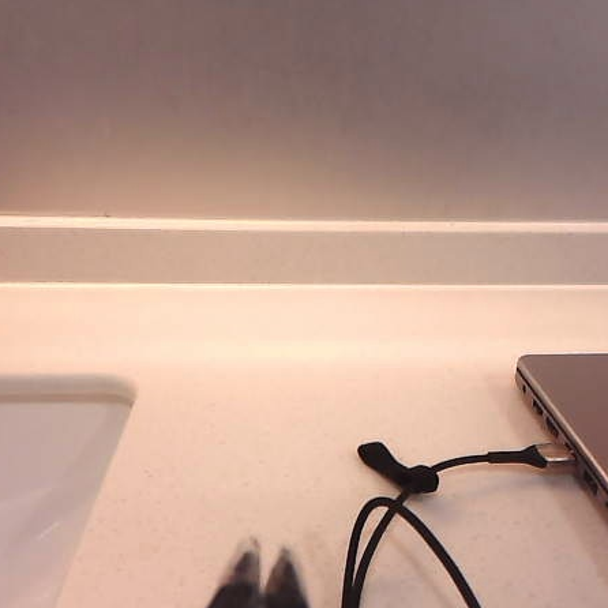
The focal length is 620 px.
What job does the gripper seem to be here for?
plugging in or unplugging a cable
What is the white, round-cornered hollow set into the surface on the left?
a sink
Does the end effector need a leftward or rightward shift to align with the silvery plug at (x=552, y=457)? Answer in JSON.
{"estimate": "right"}
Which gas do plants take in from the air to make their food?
carbon dioxide
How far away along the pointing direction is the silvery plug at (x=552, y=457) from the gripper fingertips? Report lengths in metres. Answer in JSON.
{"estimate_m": 0.167}
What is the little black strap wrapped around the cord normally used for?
keeping the cord bundled
